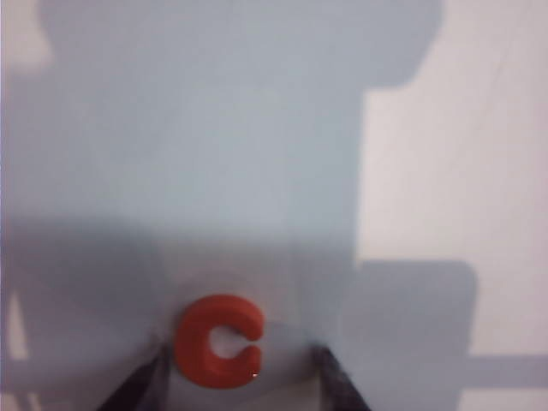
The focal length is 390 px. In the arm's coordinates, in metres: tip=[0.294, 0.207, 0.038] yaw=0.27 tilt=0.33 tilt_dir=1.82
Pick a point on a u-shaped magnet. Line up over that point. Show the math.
U-shaped magnet: pixel (208, 370)
Going straight down, the gripper lands at: (244, 346)
Offset right in the picture ≈ -0.009 m
Offset up in the picture ≈ -0.006 m
Picture right, in the arm's axes = (cos(yaw), sin(yaw)) = (cos(0.27), sin(0.27)) = (0.964, 0.267)
Picture up, in the arm's axes = (-sin(yaw), cos(yaw)) = (-0.267, 0.964)
Move = offset right × picture right + offset up × picture up = -0.009 × (0.964, 0.267) + (-0.006) × (-0.267, 0.964) = (-0.007, -0.008) m
Goal = tip + move = (0.294, 0.207) + (-0.007, -0.008) = (0.287, 0.199) m
Distance to move = √((-0.007)² + (-0.008)²) = 0.011 m
Lined up already (within 0.02 m)? 0.011 < 0.02, so yes
